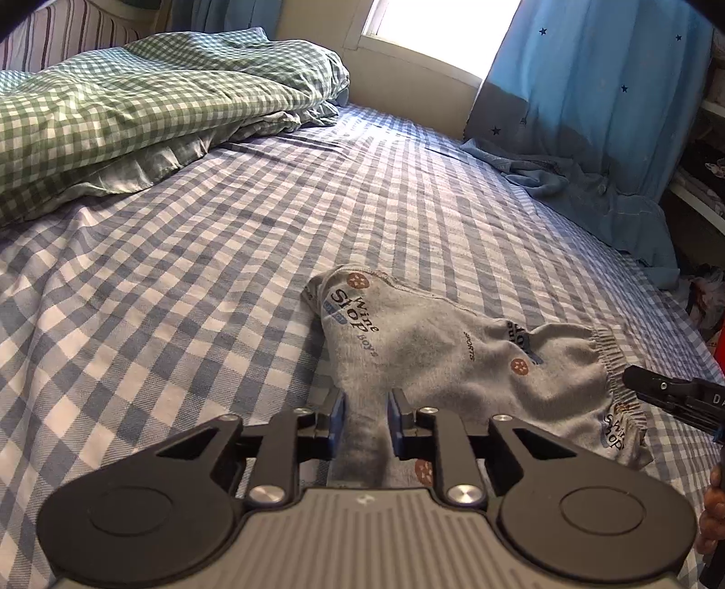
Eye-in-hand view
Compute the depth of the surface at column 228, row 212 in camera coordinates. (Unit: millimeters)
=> 348 mm.
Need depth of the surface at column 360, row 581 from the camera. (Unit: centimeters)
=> 3.7 cm.
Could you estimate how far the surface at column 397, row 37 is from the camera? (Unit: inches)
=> 41.1 in.
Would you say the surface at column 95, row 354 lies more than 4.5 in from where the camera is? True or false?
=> True.
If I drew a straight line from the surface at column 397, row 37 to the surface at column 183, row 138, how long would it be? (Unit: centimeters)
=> 109.4 cm.
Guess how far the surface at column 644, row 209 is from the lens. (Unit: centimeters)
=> 93.7 cm.
